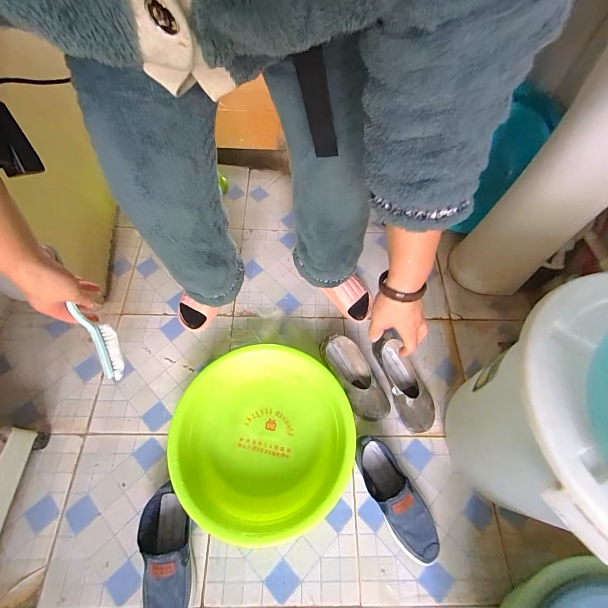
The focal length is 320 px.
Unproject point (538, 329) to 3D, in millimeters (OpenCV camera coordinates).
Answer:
(317, 35, 432)

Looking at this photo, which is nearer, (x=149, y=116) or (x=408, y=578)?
(x=149, y=116)

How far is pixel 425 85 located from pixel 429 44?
3.1 centimetres

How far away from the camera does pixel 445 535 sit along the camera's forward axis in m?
0.665

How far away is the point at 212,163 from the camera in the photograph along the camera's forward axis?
0.519 meters

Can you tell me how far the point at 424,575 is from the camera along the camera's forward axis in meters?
0.627

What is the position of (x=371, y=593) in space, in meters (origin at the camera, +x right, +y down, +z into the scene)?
(0.131, 0.557, 0.616)

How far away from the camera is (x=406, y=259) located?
378 millimetres

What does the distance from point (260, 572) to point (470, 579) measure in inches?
16.28

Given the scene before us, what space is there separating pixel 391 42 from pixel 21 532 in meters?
0.966

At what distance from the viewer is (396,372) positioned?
2.643 feet

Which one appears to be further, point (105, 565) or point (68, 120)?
point (68, 120)

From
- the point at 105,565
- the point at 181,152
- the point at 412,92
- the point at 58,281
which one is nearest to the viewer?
the point at 412,92

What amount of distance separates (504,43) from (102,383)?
908 millimetres

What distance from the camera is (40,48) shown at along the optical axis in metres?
0.580

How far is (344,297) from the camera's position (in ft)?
2.773

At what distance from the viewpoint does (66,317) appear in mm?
445

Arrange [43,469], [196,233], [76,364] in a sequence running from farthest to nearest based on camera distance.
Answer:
[76,364]
[43,469]
[196,233]

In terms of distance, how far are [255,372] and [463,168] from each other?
59.9 centimetres

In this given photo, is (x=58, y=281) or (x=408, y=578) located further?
(x=408, y=578)

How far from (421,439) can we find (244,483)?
16.29 inches

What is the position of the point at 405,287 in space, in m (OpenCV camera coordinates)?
(0.124, -0.020, 0.390)

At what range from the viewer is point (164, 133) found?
429mm
